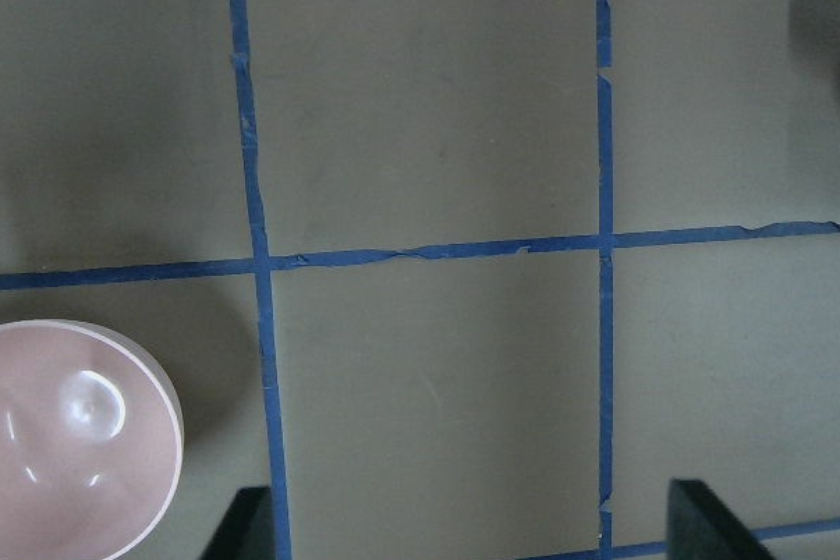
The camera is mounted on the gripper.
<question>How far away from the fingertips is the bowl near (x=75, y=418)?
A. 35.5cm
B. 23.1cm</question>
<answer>A</answer>
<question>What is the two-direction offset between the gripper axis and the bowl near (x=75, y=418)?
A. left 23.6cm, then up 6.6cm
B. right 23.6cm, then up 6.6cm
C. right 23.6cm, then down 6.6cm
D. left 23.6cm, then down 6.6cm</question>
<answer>D</answer>
